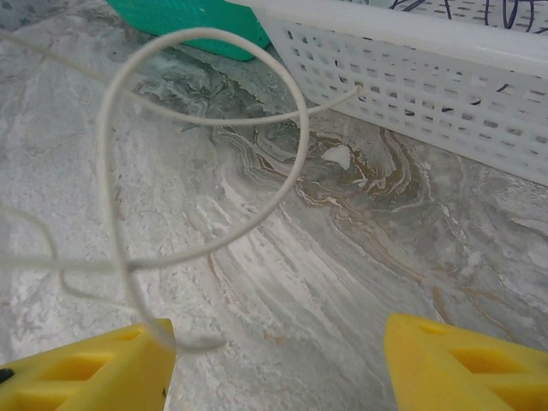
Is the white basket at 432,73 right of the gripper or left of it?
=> Right
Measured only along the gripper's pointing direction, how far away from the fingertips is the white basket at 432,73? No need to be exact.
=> 4 inches
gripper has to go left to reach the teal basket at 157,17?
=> Yep
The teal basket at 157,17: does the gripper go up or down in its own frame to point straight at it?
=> Up
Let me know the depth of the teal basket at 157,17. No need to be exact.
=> 13 inches
